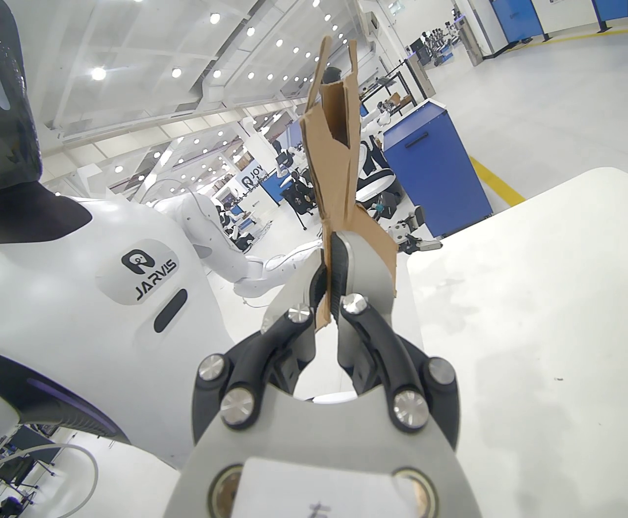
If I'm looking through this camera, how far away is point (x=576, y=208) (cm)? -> Around 55.0 centimetres
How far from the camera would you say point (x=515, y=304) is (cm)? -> Around 48.3 centimetres
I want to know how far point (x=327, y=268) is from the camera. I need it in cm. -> Around 11.7 centimetres
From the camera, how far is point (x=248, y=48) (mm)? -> Around 4945 millimetres
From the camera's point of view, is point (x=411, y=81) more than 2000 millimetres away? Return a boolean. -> True
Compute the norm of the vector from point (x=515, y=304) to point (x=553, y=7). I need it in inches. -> Around 221.4 inches
